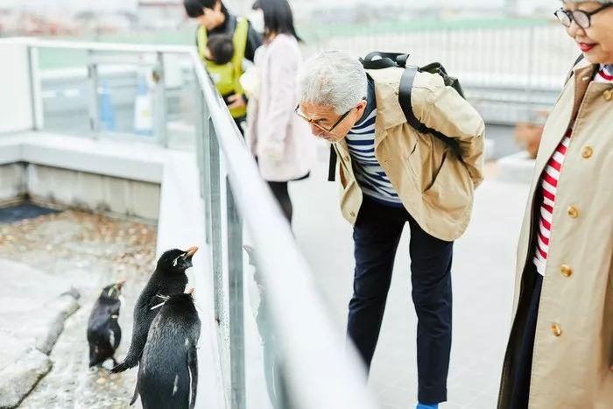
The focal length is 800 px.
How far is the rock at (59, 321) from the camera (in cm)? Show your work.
Endpoints: (75, 289), (37, 349)
True span ≈ 44.0 cm
Span in pixels = √((75 − 37)² + (349 − 289)²) = 71 px
Depth = focal length × true span ÷ span in pixels = 800 × 44.0 ÷ 71 = 495.8 cm
